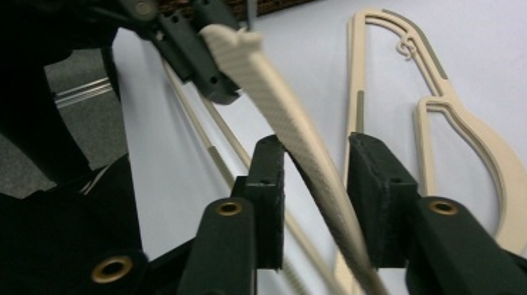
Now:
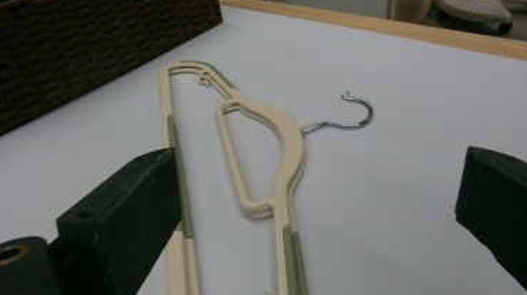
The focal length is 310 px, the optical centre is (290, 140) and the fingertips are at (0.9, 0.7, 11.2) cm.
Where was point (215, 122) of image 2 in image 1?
[411, 120]
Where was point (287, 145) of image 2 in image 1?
[511, 204]
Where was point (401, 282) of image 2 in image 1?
out of view
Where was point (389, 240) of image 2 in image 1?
out of view
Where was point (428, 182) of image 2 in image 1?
out of view
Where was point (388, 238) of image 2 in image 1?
out of view
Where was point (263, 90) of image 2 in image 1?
[483, 95]
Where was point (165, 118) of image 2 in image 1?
[355, 92]
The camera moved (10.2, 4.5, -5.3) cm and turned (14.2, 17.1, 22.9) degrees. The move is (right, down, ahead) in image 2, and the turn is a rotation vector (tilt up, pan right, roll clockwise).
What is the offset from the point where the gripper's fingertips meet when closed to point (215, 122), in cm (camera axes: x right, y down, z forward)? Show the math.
In image 1: (411, 120)
Lens distortion: small
With the camera's turn undone = (411, 120) rotated by (-14.2, -17.1, -22.9) degrees = (314, 170)
Shift in x = 314 − 215 = 99 px
Pixels from centre = 314 − 290 = 24 px
Depth = (focal length × move right − pixels from centre × move ahead) / shift = (310 × 10.2 − 24 × (-5.3)) / 99 = (3162 − (-127.2)) / 99 = 3289.2 / 99 = 33.2 cm
Right of the camera = (x − centre x) × depth / focal length = (215 − 290) × 33.2 / 310 = -8.0 cm
Down from the camera = (y − centre y) × depth / focal length = (122 − 140) × 33.2 / 310 = -1.9 cm
Offset = (right, down, depth) − fingertips = (-8.0, -1.9, 33.2) − (0.9, 0.7, 11.2) = (-8.9, -2.6, 22.0) cm
Would closing now pinch that exact spot? no
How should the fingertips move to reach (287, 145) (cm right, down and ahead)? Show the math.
In image 1: (511, 204)
Lens distortion: small
With the camera's turn undone = (511, 204) rotated by (-14.2, -17.1, -22.9) degrees = (421, 204)
Shift in x = 421 − 287 = 134 px
Pixels from centre = 421 − 290 = 131 px
Depth = (focal length × move right − pixels from centre × move ahead) / shift = (310 × 10.2 − 131 × (-5.3)) / 134 = (3162 − (-694.3)) / 134 = 3856.3 / 134 = 28.8 cm
Right of the camera = (x − centre x) × depth / focal length = (287 − 290) × 28.8 / 310 = -0.3 cm
Down from the camera = (y − centre y) × depth / focal length = (145 − 140) × 28.8 / 310 = 0.5 cm
Offset = (right, down, depth) − fingertips = (-0.3, 0.5, 28.8) − (0.9, 0.7, 11.2) = (-1.2, -0.2, 17.6) cm
Would closing now pinch that exact spot? no
